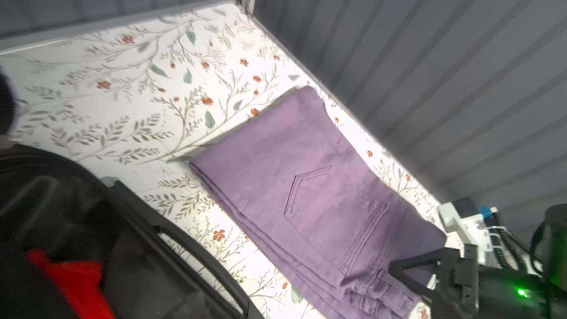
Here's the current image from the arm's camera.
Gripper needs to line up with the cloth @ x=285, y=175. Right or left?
left
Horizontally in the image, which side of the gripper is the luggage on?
left
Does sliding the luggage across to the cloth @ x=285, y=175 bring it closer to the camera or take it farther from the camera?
farther
